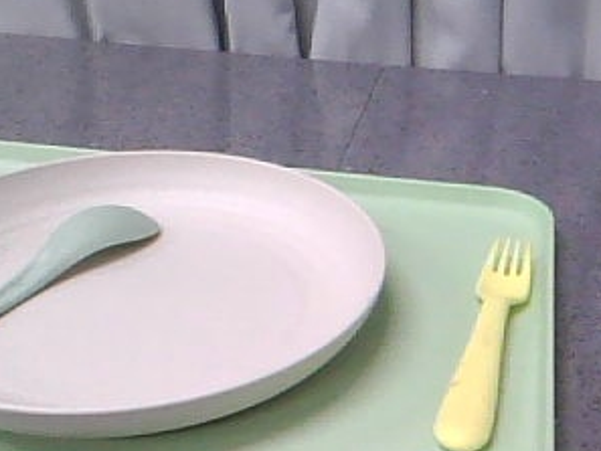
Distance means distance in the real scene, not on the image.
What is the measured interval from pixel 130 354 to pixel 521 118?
359 millimetres

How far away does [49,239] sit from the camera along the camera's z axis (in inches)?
19.09

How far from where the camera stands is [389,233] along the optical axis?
523 mm

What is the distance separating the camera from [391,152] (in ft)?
2.05

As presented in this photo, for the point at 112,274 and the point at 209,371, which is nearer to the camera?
the point at 209,371

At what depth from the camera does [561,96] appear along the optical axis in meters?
0.71

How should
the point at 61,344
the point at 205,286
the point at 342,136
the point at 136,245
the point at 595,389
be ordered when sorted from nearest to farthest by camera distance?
1. the point at 595,389
2. the point at 61,344
3. the point at 205,286
4. the point at 136,245
5. the point at 342,136

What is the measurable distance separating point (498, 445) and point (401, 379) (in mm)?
56

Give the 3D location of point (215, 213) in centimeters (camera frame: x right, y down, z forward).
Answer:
(-4.4, -0.6, 52.6)

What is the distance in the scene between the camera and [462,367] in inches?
15.83

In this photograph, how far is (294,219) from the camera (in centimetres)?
50.9

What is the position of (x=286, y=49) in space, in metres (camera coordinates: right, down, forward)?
(-0.010, -0.138, 0.799)

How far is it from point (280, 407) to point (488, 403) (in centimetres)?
8.3

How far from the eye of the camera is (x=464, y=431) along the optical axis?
36.9 cm

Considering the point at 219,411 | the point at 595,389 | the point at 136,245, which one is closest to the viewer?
the point at 219,411

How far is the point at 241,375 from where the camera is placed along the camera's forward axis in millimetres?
413

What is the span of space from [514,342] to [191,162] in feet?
0.67

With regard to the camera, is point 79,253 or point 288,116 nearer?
point 79,253

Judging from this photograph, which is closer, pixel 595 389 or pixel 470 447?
pixel 470 447

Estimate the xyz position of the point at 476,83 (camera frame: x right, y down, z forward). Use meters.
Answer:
(0.130, -0.105, 0.738)

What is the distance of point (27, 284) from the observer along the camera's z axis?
0.46m

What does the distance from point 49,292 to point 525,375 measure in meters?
0.22

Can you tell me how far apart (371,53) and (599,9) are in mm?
176
